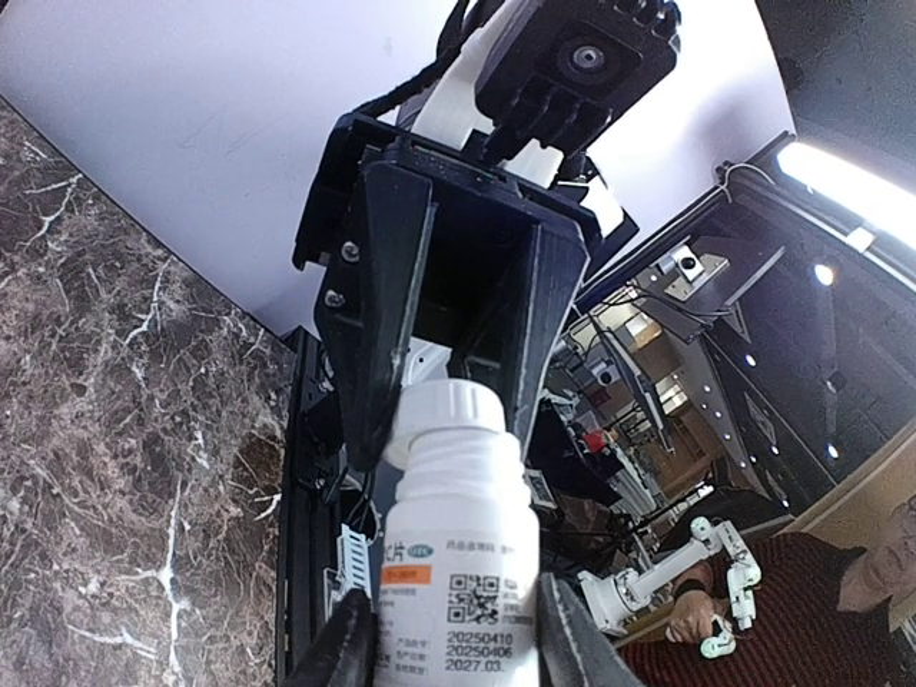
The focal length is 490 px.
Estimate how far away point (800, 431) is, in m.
4.52
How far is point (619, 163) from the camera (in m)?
0.70
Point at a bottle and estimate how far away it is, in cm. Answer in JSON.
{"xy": [460, 568], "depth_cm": 8.1}
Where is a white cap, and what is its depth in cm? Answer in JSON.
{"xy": [444, 404], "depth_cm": 10.6}
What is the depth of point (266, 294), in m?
0.73
